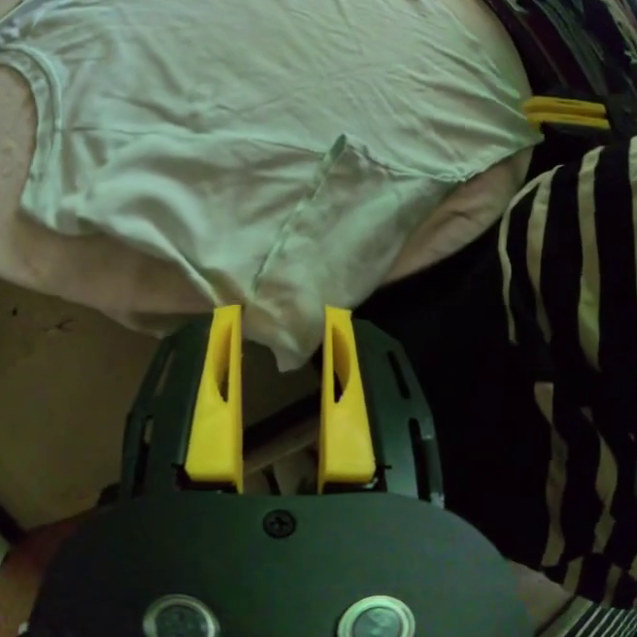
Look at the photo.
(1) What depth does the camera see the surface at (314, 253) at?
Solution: 19 cm
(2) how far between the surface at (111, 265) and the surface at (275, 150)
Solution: 14 cm
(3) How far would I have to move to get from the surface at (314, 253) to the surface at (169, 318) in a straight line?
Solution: 11 cm
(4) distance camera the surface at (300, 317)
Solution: 19 cm
